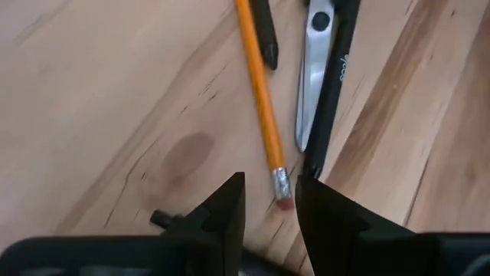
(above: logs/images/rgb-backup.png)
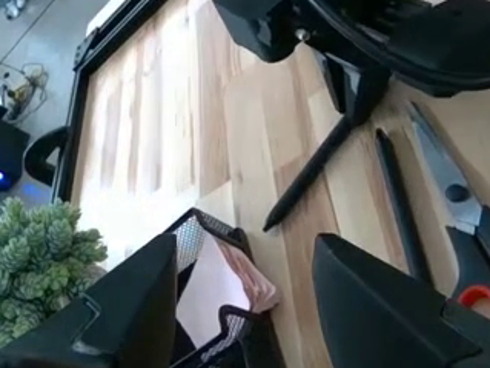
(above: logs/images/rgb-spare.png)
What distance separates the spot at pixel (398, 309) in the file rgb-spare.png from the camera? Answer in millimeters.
Roughly 72 millimetres.
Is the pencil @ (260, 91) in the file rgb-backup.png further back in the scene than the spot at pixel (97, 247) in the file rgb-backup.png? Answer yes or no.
Yes.
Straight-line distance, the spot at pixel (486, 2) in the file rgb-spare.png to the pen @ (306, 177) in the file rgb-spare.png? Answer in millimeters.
Roughly 165 millimetres.
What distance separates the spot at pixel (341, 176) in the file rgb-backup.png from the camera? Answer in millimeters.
Roughly 128 millimetres.
